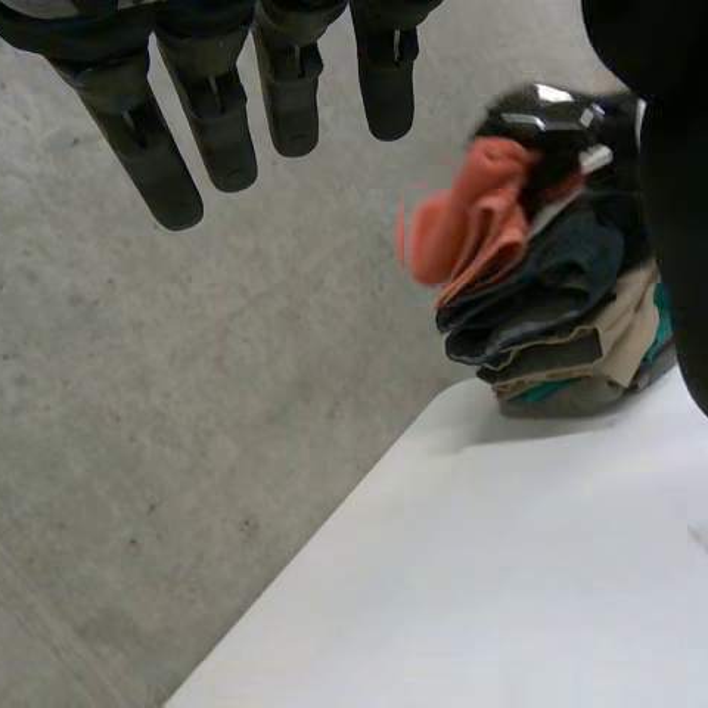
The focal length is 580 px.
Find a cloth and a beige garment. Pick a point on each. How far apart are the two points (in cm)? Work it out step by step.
Cloth: at (567, 276), depth ≈ 54.9 cm
Beige garment: at (618, 365), depth ≈ 58.4 cm
Difference in the image plane ≈ 10.5 cm
Depth difference = 58.4 − 54.9 = 3.5 cm
Total distance = √(difference in the image plane² + depth difference²) = √(10.5² + 3.5²) = 11.1 cm
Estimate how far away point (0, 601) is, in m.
0.52
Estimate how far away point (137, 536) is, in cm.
61.8
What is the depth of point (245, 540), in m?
0.70
